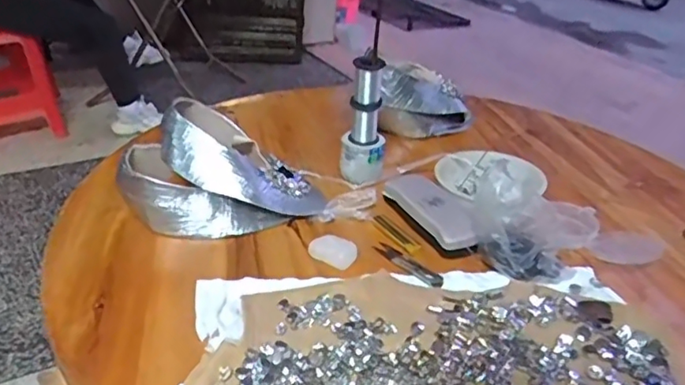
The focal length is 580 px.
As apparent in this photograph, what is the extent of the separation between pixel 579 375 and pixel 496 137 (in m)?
0.540

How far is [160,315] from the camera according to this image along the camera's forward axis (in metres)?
0.580

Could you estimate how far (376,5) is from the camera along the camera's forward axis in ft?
9.054

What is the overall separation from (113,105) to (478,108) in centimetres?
163.2

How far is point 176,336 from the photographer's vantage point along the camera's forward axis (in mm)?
555

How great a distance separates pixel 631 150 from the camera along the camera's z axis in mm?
952

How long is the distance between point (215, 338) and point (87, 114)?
6.353ft

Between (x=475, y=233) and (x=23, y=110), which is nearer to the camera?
(x=475, y=233)

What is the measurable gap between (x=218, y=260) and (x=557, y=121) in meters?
0.678

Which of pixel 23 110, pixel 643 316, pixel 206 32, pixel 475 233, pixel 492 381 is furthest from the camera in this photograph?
pixel 206 32

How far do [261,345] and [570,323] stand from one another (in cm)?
31.3

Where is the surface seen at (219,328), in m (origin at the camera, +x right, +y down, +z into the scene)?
(-0.115, 0.128, 0.547)

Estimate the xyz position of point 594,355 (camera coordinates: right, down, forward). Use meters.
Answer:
(0.246, 0.159, 0.567)

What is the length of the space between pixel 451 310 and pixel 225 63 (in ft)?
7.853

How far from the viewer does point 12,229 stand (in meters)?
1.739

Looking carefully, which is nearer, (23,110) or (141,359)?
(141,359)

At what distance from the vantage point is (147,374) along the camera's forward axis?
1.686 ft

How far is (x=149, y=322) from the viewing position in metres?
0.572

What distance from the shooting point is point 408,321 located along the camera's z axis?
579mm

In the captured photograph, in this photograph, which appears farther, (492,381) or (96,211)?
(96,211)

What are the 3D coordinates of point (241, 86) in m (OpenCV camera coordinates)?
(-0.500, -0.523, 2.869)

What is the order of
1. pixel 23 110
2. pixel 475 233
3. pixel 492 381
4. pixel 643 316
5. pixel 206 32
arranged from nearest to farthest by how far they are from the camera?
pixel 492 381 < pixel 643 316 < pixel 475 233 < pixel 23 110 < pixel 206 32

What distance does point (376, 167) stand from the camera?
82.1cm
